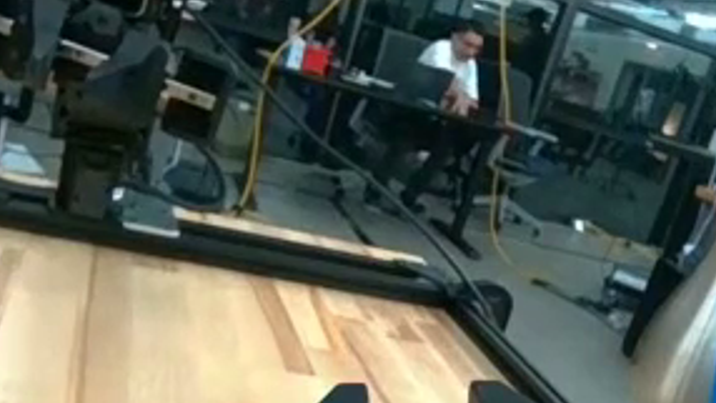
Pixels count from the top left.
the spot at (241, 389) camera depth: 0.54 metres.
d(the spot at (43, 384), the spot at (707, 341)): 0.37 metres.
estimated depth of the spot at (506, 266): 4.47 metres.
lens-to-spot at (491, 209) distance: 4.79 metres.
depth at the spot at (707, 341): 0.39 metres.
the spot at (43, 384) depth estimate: 0.47 metres.
